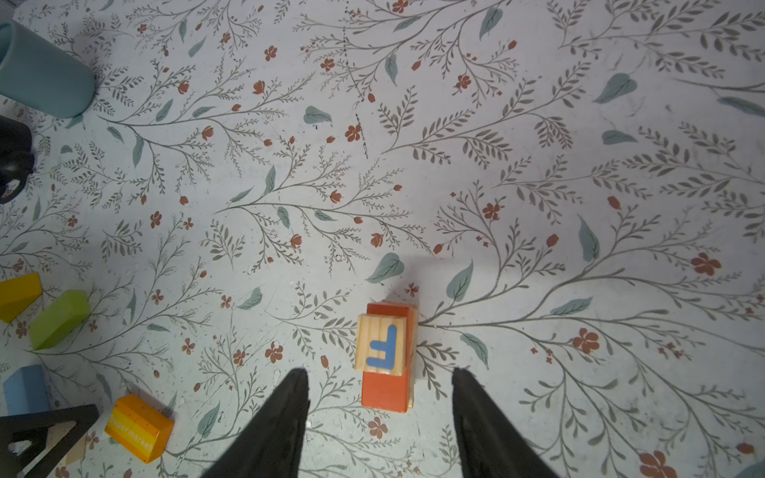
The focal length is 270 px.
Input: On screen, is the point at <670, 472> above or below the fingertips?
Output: In the frame, the point at <670, 472> is below the fingertips.
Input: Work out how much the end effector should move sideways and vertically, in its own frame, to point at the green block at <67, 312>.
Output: To center the green block at <67, 312> on the tool axis, the gripper moves 12.7 in left and 4.2 in down.
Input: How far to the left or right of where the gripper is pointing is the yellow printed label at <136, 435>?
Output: For the yellow printed label at <136, 435>: 8.4 in left.
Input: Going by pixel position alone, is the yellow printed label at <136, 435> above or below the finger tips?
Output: The yellow printed label at <136, 435> appears below the finger tips in the picture.
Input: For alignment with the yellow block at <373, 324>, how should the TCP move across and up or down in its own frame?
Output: The sideways and vertical offset from the gripper's axis to the yellow block at <373, 324> is 0.1 in left and 1.2 in down.
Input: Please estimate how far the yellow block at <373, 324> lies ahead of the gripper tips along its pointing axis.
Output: Approx. 2.3 in.
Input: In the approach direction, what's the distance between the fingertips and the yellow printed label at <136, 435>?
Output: 3.0 in in the pointing direction.
